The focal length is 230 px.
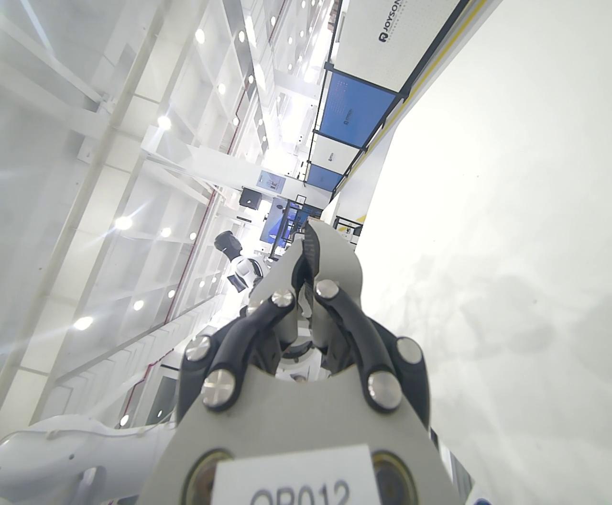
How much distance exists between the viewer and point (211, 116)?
5880 mm

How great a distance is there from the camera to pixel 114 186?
166.17 inches

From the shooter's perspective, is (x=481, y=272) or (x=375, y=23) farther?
(x=375, y=23)

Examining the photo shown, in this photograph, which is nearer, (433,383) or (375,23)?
(433,383)

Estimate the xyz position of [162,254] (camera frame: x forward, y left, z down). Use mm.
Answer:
(5714, 3949, 345)

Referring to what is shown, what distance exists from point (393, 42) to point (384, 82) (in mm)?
447

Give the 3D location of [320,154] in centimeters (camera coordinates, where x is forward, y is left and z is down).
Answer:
(445.2, -22.3, -178.9)

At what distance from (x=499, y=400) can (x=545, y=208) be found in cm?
15.3

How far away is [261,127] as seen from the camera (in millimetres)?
6745

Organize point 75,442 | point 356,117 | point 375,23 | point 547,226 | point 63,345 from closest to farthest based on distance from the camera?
point 547,226, point 75,442, point 375,23, point 356,117, point 63,345

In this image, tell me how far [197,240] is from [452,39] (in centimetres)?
681.6

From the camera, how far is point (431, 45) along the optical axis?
213.4cm

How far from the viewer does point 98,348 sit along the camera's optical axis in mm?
4720

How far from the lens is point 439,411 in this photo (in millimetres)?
203

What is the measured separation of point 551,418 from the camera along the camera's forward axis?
0.129 m

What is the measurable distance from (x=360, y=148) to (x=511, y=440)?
4311 millimetres

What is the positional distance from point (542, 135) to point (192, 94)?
6931 mm

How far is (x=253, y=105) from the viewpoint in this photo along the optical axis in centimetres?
651.8

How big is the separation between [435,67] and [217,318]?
774.5 centimetres

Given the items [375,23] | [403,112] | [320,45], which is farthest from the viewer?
[320,45]

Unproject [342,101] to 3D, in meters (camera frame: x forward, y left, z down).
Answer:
(3.074, -0.463, -1.995)

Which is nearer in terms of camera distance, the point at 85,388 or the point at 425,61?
the point at 425,61

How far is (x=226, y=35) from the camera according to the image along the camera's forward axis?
5.257m
